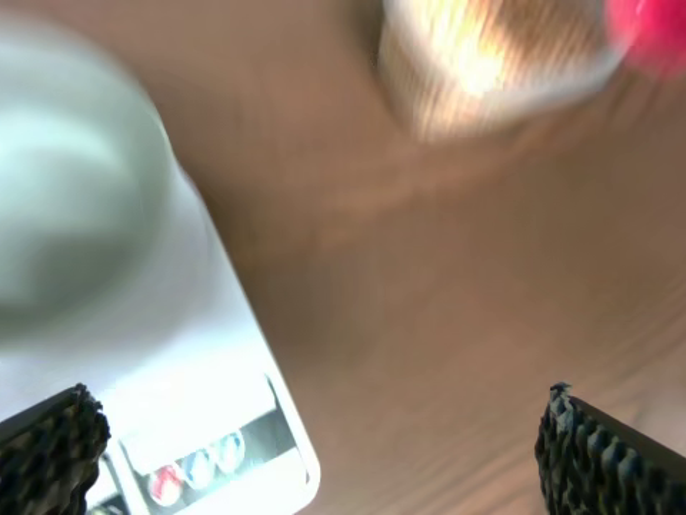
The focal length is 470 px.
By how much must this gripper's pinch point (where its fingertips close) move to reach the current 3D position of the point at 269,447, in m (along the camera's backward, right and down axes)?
(-0.122, -0.030, 0.056)

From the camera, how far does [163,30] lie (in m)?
0.298

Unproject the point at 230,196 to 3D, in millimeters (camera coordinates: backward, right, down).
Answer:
(-274, -67, -36)

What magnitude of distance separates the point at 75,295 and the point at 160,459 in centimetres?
8.0

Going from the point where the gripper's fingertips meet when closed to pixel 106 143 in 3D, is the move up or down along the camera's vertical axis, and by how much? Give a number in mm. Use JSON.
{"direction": "up", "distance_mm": 86}

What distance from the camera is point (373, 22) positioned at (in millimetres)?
362

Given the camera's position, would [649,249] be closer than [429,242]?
No

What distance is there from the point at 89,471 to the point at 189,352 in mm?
122

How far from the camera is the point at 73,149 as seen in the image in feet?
0.682

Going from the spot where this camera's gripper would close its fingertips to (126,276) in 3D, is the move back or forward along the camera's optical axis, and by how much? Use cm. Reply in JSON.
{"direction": "forward", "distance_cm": 10.0}

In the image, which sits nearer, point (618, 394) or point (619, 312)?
point (618, 394)

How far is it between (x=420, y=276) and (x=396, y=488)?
4.85 inches

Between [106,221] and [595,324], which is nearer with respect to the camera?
[106,221]

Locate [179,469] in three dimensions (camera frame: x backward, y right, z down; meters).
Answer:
(-0.201, -0.072, 0.094)

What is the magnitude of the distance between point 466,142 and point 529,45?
77 millimetres

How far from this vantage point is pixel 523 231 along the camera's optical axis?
33.7 cm

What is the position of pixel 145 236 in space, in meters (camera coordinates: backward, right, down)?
(-0.205, -0.089, -0.009)

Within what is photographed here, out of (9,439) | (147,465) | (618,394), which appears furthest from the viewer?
(618,394)

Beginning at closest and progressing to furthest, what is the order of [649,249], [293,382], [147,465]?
[147,465]
[293,382]
[649,249]

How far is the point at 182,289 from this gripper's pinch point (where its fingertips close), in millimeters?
137

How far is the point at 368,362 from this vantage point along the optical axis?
266 millimetres

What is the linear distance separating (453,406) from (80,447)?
223 millimetres

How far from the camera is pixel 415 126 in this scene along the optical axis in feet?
1.038

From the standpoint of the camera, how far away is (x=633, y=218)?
1.242ft

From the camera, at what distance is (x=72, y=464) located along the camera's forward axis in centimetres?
8.7

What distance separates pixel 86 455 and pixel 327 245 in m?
0.202

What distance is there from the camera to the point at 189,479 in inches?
7.95
